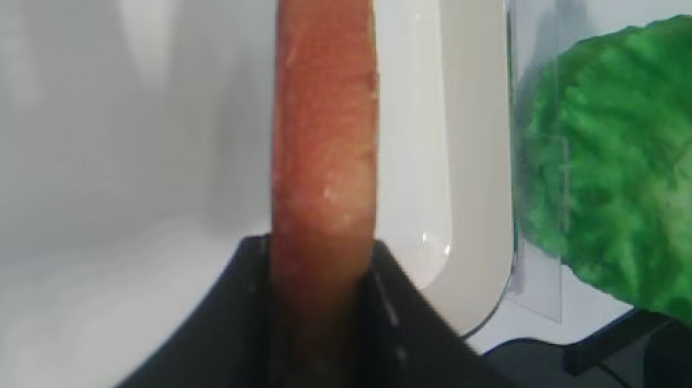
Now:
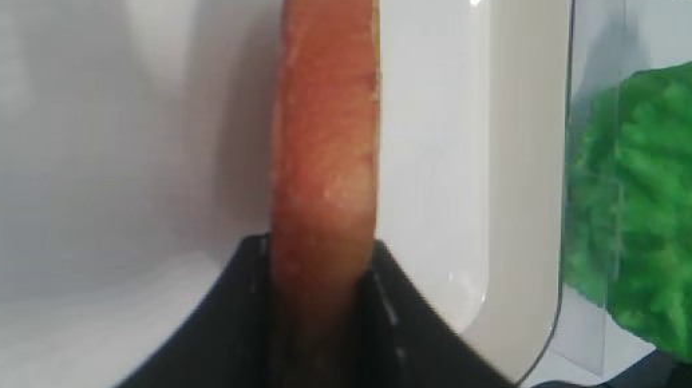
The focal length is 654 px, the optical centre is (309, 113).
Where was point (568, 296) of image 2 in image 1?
[529, 253]
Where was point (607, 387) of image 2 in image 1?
[580, 347]
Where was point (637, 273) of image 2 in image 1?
[591, 227]
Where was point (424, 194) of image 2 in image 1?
[386, 154]
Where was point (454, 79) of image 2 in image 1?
[408, 49]
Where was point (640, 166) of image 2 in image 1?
[585, 126]
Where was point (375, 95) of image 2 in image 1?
moved
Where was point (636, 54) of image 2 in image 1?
[583, 28]
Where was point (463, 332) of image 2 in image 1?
[431, 285]
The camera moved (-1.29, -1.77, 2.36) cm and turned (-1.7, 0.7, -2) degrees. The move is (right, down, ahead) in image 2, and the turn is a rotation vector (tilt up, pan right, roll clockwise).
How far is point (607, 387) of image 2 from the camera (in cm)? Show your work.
Match in image 1: (580, 347)
Lens distortion: small
With the camera's turn undone = (580, 347) rotated by (1.7, -0.7, 2) degrees = (560, 333)
Disparity in y = 333 - 387 = -54 px
Pixels from centre = 333 - 113 = 220 px
Depth = (focal length · move down - pixels from centre · move ahead) / disparity = (654 · (-1.77) - 220 · 2.36) / (-54) = (-1157.58 - 519.2) / (-54) = -1676.78 / (-54) = 31.1 cm
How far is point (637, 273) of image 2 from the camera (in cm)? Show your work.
Match in image 1: (591, 227)
Lens distortion: small
With the camera's turn undone = (591, 227) rotated by (1.7, -0.7, 2) degrees = (576, 216)
Disparity in x = 576 - 637 = -61 px
Pixels from centre = 576 - 309 = 267 px
Depth = (focal length · move right - pixels from centre · move ahead) / disparity = (654 · (-1.29) - 267 · 2.36) / (-61) = (-843.66 - 630.12) / (-61) = -1473.78 / (-61) = 24.2 cm
